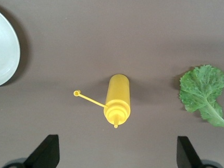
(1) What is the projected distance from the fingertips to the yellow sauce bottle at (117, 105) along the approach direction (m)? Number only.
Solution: 0.177
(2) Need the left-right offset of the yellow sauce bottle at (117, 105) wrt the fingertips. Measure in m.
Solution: left: 0.013
